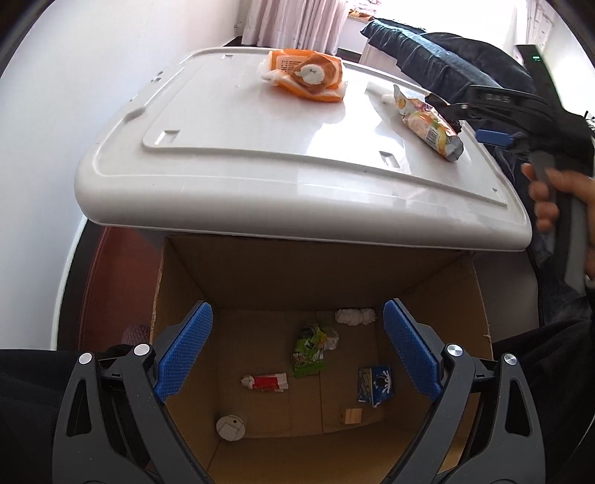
From where this photo was taken, how far away is point 443,181? (in centimeters) Reply in plain English.
=> Approximately 22.4 cm.
Is it the case that point 360,216 lies farther from the camera than point 200,289? (yes/no)
=> No
Of the two, point 495,234 and point 459,285, which is closest to the camera? Reply in plain English.
=> Point 495,234.
Tell me the distance from the viewpoint to point 307,282. (in centimeters) Reply in plain English.
=> The depth is 29.4 cm.
Under 9 cm from the camera, point 392,236? (yes/no)
=> No
What is the Euclidean distance between point 392,236 and point 360,216? (in centimeters) Reply in plain English.
=> Approximately 3.5 cm.
